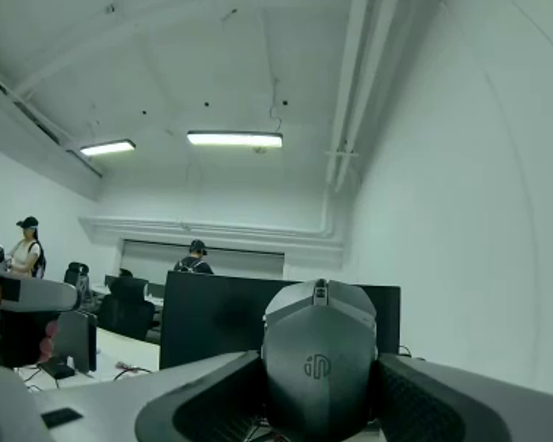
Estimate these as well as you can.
The z-distance from the camera to the surface at column 219, row 333 is 0.49 meters.
The camera sees the surface at column 321, row 397 at a depth of 0.07 meters.
In this photo, of the surface at column 437, row 229 and the surface at column 342, row 425, the one closer to the camera is the surface at column 342, row 425.
The picture puts the surface at column 387, row 398 at a depth of 0.06 meters.
The surface at column 378, row 113 is at a depth of 2.20 meters.
The distance between the camera and the surface at column 307, row 66 comes out to 2.15 meters.
